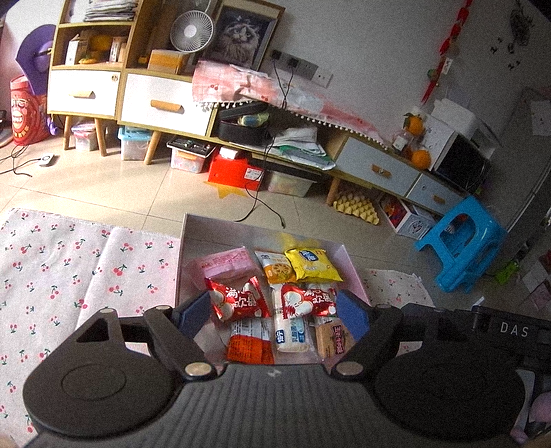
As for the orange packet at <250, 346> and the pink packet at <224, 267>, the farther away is the pink packet.
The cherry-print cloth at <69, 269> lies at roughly 23 centimeters from the camera.
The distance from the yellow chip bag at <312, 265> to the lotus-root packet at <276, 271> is 5 centimeters.
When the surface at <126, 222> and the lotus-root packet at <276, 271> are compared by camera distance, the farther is the surface at <126, 222>.
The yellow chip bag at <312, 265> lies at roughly 34 centimeters from the camera.
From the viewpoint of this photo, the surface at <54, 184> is 70 centimeters away.
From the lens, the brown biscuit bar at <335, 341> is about 26 centimeters away.
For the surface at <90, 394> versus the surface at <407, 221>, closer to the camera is the surface at <90, 394>.
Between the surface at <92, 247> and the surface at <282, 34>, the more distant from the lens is the surface at <282, 34>.
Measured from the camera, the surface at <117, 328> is 7 centimeters away.
